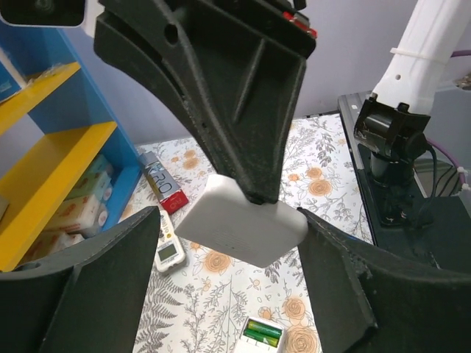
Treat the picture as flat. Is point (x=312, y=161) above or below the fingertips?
Point (x=312, y=161) appears above the fingertips in the picture.
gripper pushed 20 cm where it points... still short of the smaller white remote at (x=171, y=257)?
no
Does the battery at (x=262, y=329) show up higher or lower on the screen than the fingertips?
In the 2D image, the battery at (x=262, y=329) appears lower than the fingertips.
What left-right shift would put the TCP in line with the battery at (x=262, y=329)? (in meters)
That's 0.042 m right.
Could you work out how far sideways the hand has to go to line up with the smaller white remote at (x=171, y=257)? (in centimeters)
Roughly 9.4 cm left.
